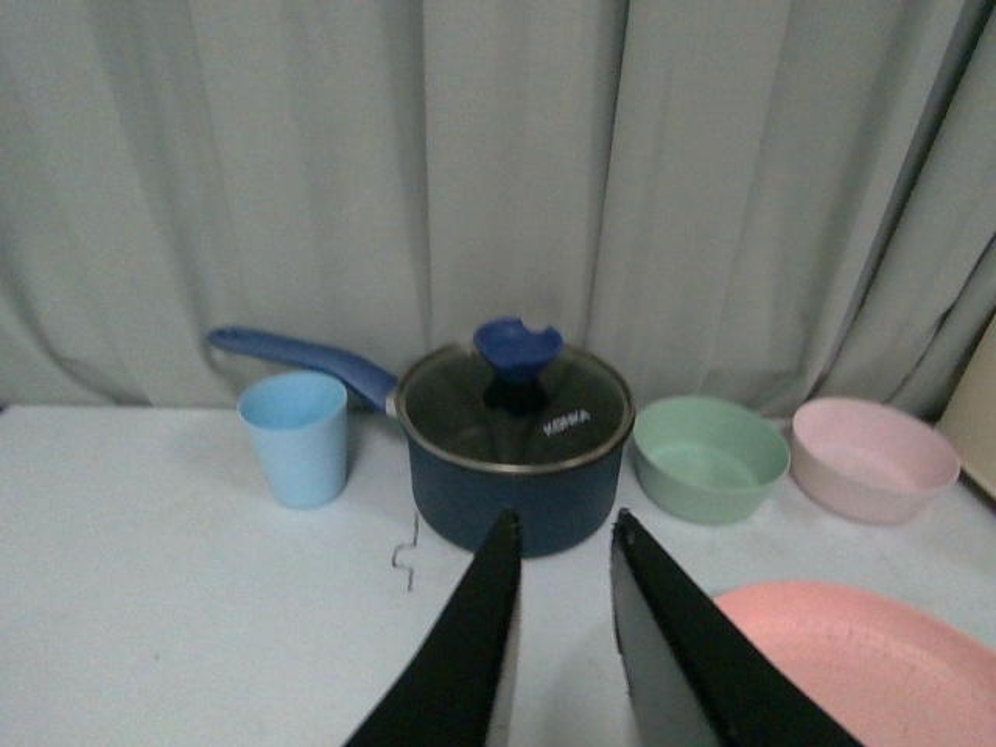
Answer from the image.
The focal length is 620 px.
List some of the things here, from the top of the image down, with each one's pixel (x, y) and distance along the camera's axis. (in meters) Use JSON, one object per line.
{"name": "gray curtain", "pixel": [768, 206], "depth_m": 0.452}
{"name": "blue cup", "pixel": [296, 422], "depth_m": 0.476}
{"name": "green bowl", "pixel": [702, 459], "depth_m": 0.525}
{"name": "pink bowl", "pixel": [867, 461], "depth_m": 0.527}
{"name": "pink plate", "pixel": [890, 673], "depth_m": 0.351}

